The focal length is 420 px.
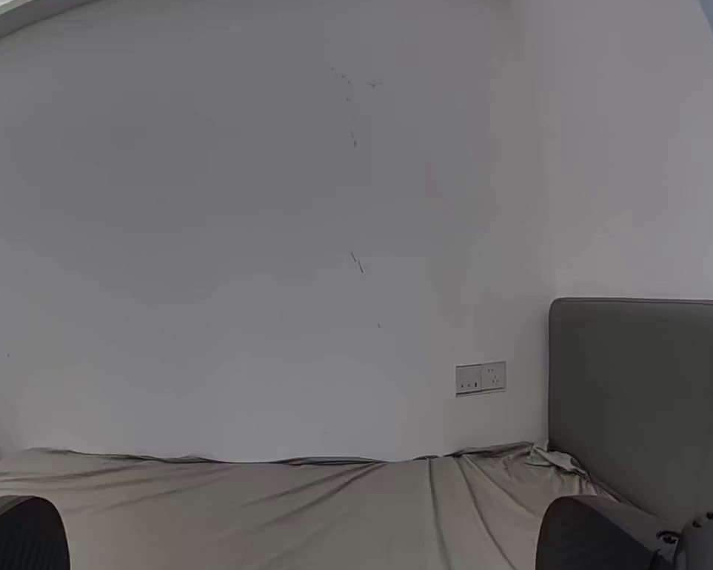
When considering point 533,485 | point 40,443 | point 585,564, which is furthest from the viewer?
point 40,443

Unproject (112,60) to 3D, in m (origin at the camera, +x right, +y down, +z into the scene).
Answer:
(-0.900, -0.884, 1.284)

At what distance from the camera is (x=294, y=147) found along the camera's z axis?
1.324 meters

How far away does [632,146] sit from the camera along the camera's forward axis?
907mm

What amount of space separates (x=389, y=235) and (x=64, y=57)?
148.8 centimetres

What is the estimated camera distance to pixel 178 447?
4.205 feet

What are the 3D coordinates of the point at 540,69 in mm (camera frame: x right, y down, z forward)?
(672, -761, 1297)

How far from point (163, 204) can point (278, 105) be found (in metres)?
0.510

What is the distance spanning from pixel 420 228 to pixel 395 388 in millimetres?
520

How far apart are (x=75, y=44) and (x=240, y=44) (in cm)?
72.7

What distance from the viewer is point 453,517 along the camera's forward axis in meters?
0.915

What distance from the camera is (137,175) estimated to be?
128.7 cm

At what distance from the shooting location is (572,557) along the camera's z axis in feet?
0.249

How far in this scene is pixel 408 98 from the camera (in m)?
1.353

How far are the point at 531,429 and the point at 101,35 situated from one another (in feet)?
7.257

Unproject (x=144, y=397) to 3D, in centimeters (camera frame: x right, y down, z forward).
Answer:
(-72.0, 38.6, 127.6)

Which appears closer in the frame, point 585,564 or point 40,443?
point 585,564

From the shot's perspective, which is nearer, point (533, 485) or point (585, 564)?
point (585, 564)

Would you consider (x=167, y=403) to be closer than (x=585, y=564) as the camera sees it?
No

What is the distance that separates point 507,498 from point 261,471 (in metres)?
0.744

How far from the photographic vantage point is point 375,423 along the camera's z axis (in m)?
1.325

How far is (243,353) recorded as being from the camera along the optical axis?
1302 millimetres

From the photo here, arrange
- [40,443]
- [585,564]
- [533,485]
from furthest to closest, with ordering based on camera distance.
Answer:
[40,443] → [533,485] → [585,564]
